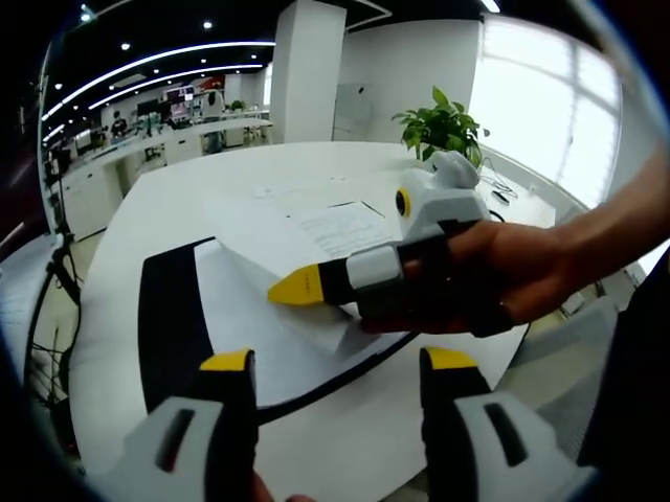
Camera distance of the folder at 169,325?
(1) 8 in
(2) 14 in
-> 1
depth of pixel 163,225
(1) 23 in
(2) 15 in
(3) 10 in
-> 2
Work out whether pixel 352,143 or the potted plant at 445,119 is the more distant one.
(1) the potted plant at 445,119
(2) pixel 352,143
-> 2
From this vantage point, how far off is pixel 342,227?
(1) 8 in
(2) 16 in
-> 2
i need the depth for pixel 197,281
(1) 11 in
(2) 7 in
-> 1
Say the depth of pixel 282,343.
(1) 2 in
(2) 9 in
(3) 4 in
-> 2
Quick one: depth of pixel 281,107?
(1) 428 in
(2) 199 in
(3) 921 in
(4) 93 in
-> 4
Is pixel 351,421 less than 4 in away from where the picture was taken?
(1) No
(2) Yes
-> 1
